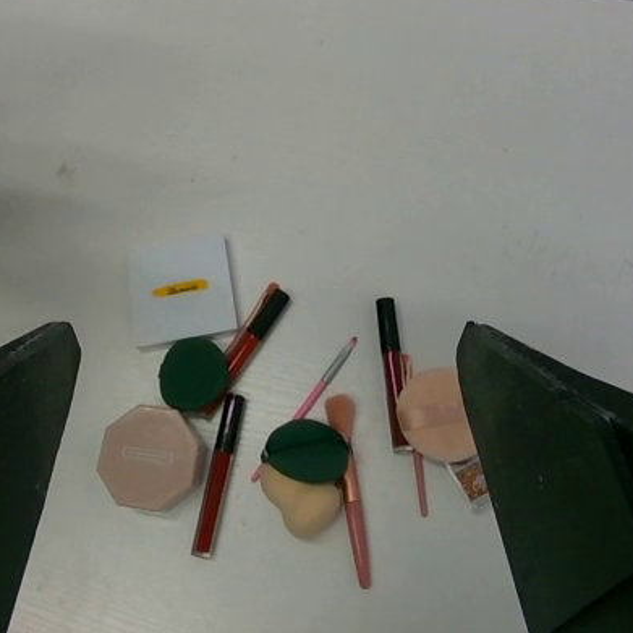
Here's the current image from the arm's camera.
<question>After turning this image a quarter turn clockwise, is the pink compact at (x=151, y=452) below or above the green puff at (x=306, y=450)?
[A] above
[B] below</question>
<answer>A</answer>
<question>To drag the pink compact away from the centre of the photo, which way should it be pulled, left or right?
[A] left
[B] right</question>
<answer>A</answer>
